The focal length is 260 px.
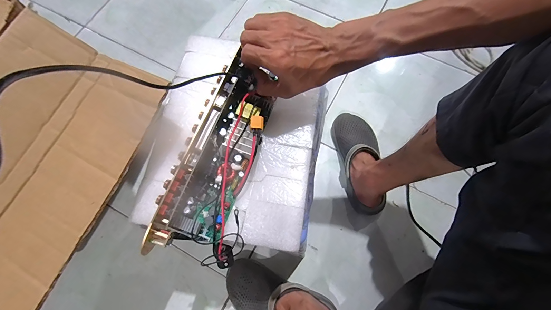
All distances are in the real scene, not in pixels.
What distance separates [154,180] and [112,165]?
0.205ft

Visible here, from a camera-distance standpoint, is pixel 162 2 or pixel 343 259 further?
pixel 162 2

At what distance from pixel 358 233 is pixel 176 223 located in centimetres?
45.9

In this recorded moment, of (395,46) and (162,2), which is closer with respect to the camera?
(395,46)

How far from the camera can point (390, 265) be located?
0.590 meters

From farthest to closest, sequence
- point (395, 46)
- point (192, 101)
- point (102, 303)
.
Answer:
point (102, 303)
point (192, 101)
point (395, 46)

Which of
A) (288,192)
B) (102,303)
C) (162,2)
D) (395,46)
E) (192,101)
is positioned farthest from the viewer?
(162,2)

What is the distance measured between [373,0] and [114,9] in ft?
2.711

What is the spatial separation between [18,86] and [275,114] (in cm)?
29.9

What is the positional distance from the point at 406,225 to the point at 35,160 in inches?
27.30

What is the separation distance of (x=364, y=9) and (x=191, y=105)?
2.426 feet

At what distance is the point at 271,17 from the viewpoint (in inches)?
11.19

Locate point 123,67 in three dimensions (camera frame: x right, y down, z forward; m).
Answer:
(-0.187, -0.108, 0.318)

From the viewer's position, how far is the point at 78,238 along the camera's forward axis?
10.26 inches

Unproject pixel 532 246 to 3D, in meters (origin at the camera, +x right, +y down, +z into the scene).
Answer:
(0.271, 0.097, 0.273)

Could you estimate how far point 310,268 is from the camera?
597 millimetres

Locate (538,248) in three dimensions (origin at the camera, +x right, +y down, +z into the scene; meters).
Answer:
(0.273, 0.097, 0.269)

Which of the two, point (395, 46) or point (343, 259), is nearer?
point (395, 46)

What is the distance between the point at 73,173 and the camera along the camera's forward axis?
0.285 meters

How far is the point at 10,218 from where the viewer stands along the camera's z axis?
0.279m

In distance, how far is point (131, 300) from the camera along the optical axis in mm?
583

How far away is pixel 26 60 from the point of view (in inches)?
11.49

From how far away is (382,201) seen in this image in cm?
59.4
